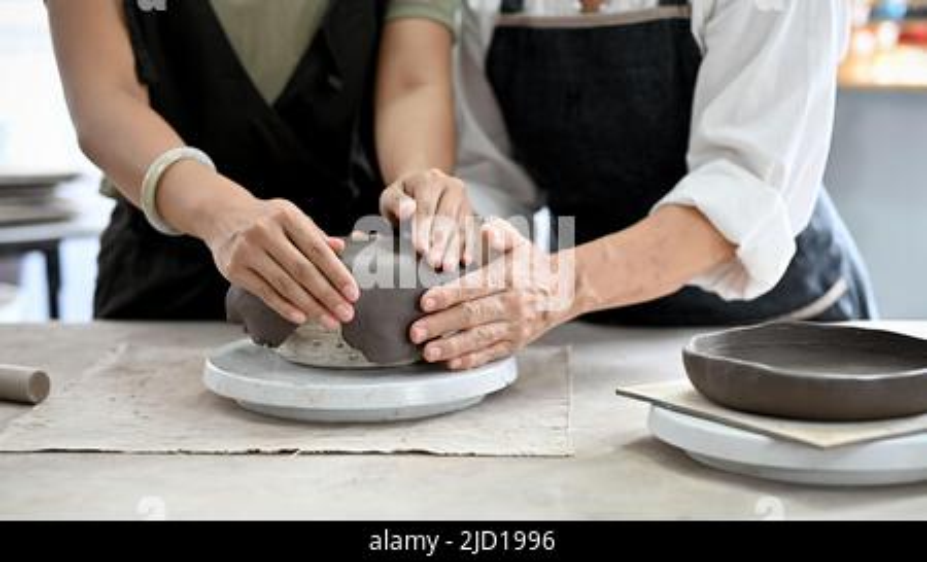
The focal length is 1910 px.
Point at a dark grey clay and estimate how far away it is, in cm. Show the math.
Position in the image: (373, 307)
Edge pixels: (229, 320), (454, 276)
Span in pixels = √((454 − 229)² + (320 − 276)²) = 229 px
True span ≈ 18.0 cm
Depth = focal length × true span / span in pixels = 1910 × 18.0 / 229 = 150.1 cm
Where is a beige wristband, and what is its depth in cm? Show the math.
Position in the image: (155, 184)
Edge pixels: (149, 223), (184, 147)
Span in pixels = √((184 − 149)² + (223 − 147)²) = 84 px
True span ≈ 7.2 cm
Depth = focal length × true span / span in pixels = 1910 × 7.2 / 84 = 163.7 cm
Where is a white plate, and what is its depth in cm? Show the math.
Position in the image: (345, 385)
Edge pixels: (204, 381), (513, 381)
Span in pixels = 513 − 204 = 309 px
True span ≈ 24.0 cm
Depth = focal length × true span / span in pixels = 1910 × 24.0 / 309 = 148.3 cm
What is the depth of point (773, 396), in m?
1.332
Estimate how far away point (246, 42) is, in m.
1.839
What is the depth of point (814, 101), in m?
1.670
